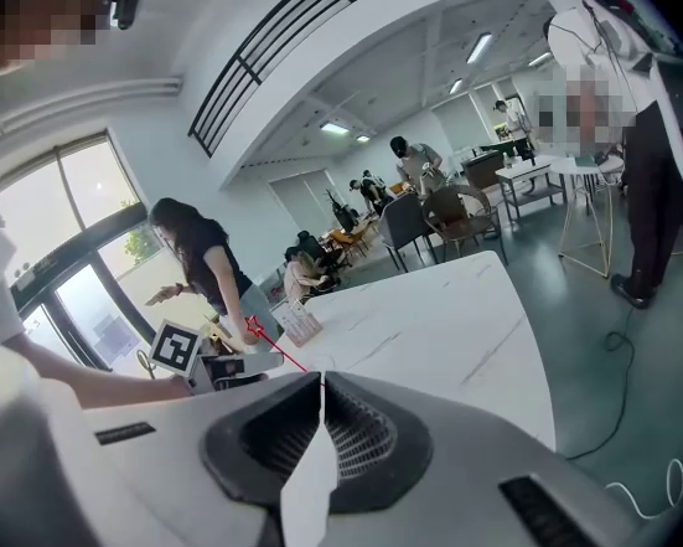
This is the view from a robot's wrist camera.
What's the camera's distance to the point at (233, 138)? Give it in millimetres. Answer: 2093 millimetres from the camera.
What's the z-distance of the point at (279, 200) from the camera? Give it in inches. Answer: The point at (279, 200) sits about 148.9 inches away.
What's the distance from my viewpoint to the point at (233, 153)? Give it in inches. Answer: The depth is 87.8 inches.
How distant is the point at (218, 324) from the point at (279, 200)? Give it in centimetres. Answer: approx 287.3 centimetres
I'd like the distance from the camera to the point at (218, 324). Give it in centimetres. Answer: Somewhere near 194.6 centimetres.
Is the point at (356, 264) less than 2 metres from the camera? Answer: no
